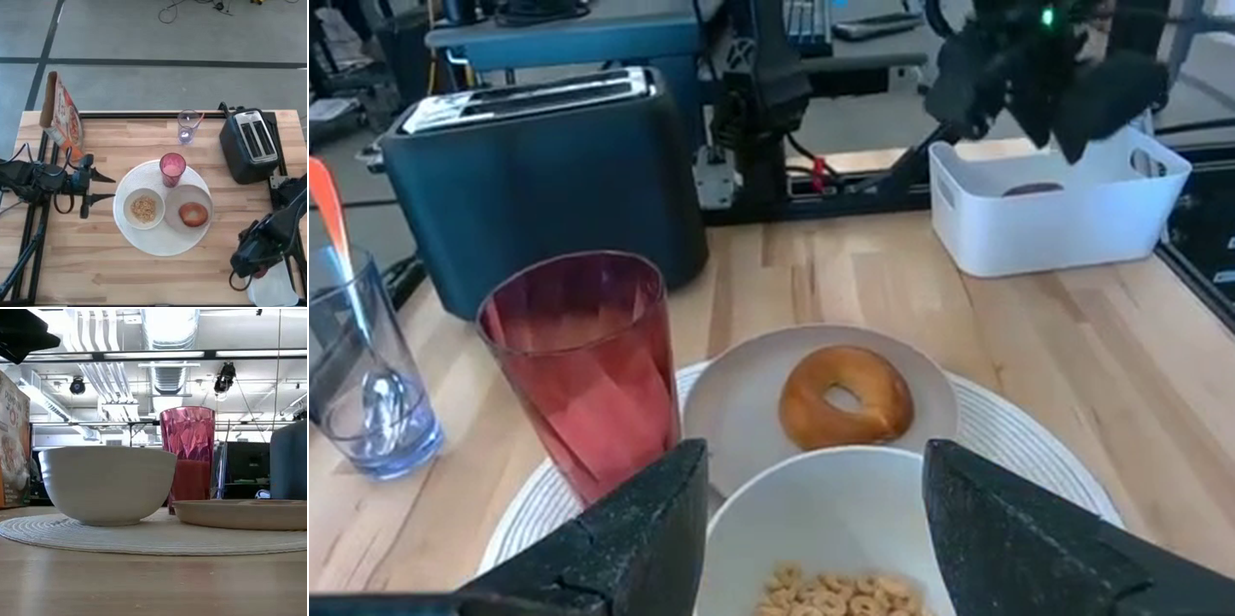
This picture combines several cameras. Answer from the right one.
The approach-axis offset between the TCP and the spoon at (374, 395) is 27.7 cm.
The left/right displacement of the spoon at (374, 395) relative to the tool tip is 26.3 cm to the left.
